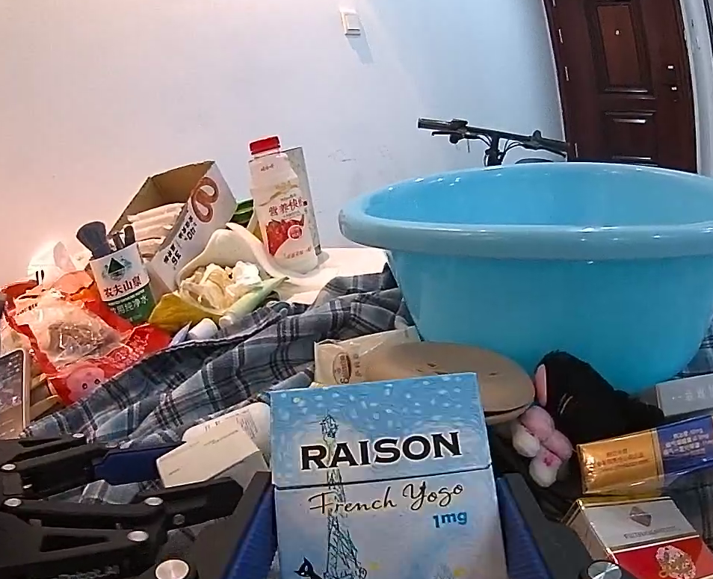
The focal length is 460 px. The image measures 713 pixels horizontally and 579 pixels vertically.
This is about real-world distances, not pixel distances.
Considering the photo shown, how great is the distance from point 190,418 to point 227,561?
10.31 inches

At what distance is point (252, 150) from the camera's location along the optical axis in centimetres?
58.1

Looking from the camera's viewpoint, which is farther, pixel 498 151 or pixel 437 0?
pixel 437 0

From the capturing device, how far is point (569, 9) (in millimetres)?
3033

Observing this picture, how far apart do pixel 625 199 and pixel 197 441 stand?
0.396 metres

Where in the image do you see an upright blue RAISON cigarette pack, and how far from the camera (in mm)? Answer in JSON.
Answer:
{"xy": [389, 532], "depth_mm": 96}

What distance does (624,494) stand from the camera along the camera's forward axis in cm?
14.9

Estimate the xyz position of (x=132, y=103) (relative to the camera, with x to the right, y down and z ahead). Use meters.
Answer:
(-0.481, -0.417, 0.852)

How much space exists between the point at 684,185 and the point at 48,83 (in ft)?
3.328

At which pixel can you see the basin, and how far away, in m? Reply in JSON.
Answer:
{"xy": [560, 278], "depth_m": 0.193}

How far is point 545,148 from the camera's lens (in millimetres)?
1316

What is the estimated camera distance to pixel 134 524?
0.470 feet

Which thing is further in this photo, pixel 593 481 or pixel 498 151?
pixel 498 151

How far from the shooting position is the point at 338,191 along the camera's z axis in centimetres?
138.7

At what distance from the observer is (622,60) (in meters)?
2.946

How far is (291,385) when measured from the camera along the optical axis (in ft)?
1.040

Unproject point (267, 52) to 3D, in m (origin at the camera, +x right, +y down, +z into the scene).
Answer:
(-0.246, -0.654, 1.121)

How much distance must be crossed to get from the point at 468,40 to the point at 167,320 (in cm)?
216.4
